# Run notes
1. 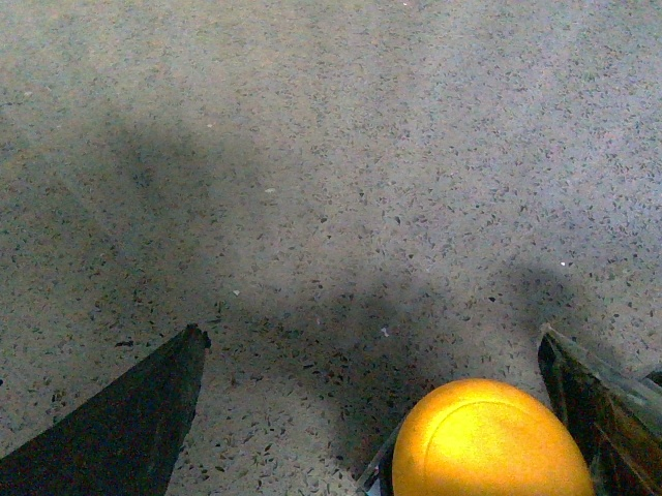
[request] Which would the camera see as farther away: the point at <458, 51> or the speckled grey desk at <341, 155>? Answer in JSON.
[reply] {"result": "point at <458, 51>"}
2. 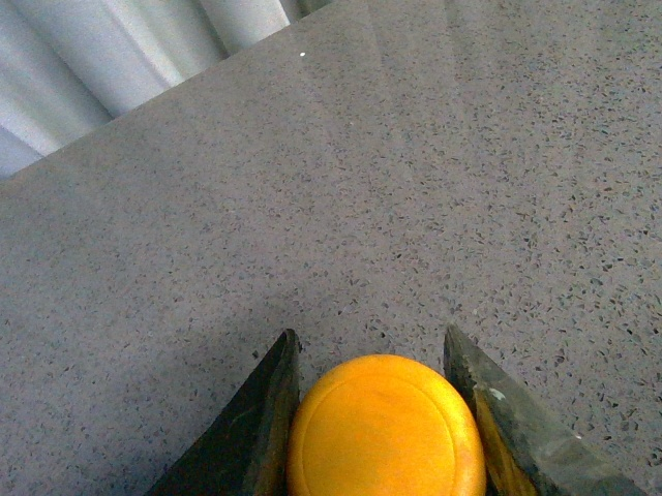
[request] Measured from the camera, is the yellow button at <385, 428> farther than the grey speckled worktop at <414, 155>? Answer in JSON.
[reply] {"result": false}
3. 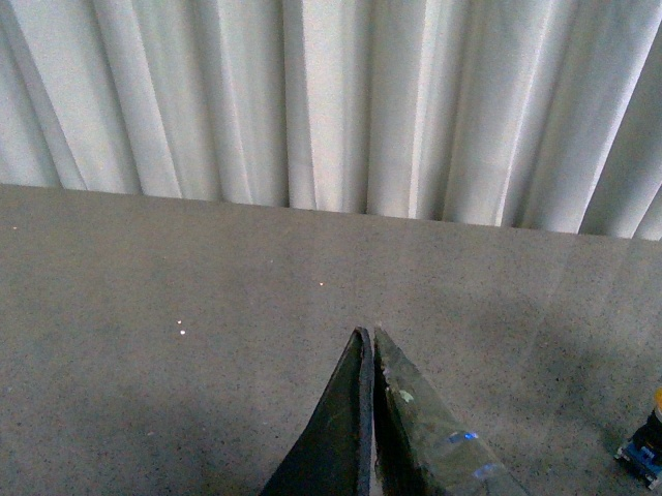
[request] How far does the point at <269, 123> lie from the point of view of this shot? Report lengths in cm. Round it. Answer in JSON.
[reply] {"result_cm": 63}
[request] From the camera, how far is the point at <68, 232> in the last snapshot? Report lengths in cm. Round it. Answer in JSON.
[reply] {"result_cm": 63}
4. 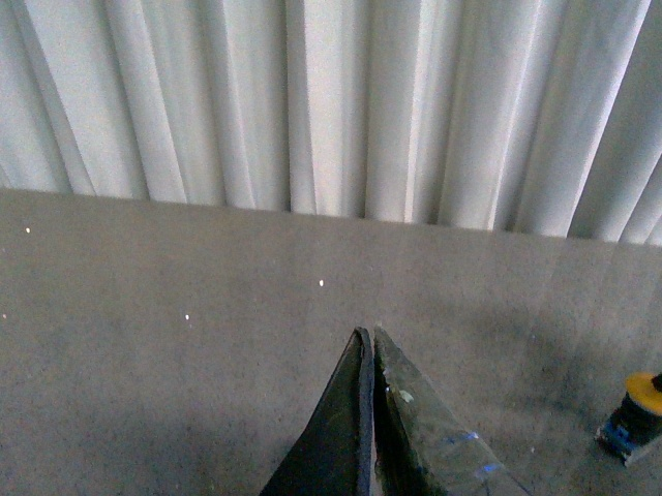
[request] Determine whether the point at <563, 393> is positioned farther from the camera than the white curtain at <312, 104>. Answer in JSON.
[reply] {"result": false}
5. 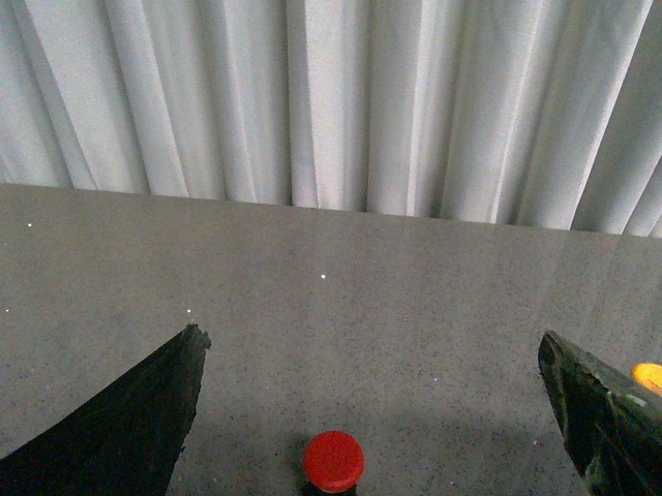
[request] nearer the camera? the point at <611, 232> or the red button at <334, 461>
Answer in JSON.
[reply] {"result": "red button at <334, 461>"}
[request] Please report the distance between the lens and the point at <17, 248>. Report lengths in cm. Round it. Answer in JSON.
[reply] {"result_cm": 60}
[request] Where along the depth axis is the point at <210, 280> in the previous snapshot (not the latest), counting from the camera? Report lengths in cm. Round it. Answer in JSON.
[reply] {"result_cm": 55}
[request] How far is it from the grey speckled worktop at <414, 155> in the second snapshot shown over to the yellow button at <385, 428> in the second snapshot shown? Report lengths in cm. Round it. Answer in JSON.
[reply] {"result_cm": 19}
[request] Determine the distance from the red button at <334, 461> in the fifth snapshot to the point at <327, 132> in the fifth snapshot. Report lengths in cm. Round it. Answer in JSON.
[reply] {"result_cm": 50}
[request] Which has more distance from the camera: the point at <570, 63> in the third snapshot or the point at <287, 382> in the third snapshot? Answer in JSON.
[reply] {"result": "point at <570, 63> in the third snapshot"}
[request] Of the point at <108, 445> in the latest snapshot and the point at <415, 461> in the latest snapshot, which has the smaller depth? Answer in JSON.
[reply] {"result": "point at <108, 445> in the latest snapshot"}
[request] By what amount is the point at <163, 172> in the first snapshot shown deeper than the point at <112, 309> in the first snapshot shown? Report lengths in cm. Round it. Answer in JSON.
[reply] {"result_cm": 4}
